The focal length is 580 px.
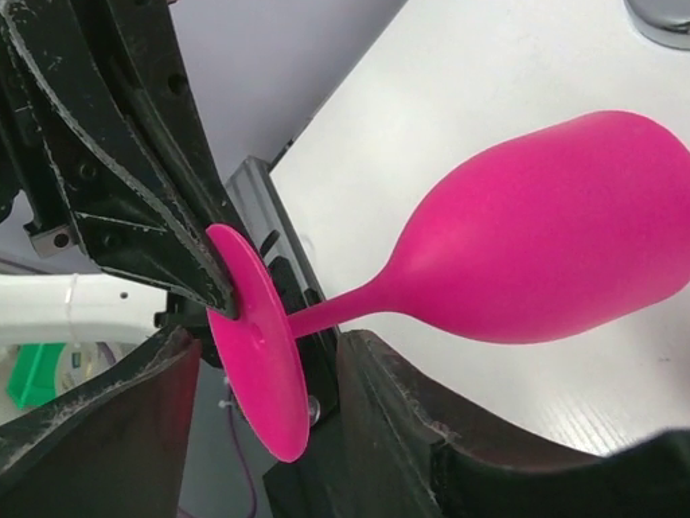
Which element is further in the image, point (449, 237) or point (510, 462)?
point (449, 237)

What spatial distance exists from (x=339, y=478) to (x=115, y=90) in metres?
0.389

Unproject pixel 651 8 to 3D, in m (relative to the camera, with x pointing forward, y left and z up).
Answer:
(0.420, -0.206, 0.170)

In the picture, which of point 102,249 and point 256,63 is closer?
point 102,249

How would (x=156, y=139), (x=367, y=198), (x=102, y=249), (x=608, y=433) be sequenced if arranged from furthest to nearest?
(x=367, y=198), (x=608, y=433), (x=102, y=249), (x=156, y=139)

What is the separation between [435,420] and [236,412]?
1.856 feet

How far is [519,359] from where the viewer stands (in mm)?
420

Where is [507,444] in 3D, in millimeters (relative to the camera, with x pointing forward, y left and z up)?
(76, -20, -24)

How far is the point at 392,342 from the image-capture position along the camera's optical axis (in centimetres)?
50.5

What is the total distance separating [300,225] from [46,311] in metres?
0.288

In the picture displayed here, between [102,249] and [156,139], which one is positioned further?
[102,249]

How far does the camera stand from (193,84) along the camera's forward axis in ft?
2.242

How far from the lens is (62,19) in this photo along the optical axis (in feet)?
0.583

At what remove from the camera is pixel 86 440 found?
7.1 cm

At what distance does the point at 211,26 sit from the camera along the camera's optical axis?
0.646 meters

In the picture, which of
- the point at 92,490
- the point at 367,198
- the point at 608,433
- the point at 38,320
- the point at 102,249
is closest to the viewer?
the point at 92,490

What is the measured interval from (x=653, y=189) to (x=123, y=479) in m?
0.191

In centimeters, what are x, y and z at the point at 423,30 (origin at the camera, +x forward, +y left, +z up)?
(61.4, -7.9, 23.6)

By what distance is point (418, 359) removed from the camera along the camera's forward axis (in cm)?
47.9

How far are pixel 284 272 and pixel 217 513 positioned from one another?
259 millimetres

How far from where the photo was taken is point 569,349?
0.398m

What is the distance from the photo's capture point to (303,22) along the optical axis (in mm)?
682

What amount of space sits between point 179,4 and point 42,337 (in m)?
0.383
